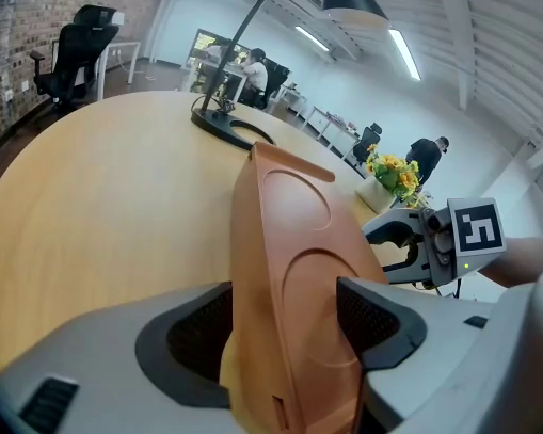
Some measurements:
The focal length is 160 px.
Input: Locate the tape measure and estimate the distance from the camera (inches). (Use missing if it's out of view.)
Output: missing
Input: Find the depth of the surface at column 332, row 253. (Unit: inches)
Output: I'd say 5in.
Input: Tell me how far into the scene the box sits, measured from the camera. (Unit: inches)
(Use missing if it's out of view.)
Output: Roughly 5in.
